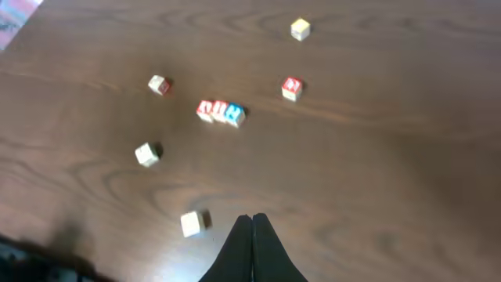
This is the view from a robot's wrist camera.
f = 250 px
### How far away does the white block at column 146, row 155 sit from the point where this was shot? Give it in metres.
0.508 metres

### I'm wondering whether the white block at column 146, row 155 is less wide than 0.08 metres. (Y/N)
Y

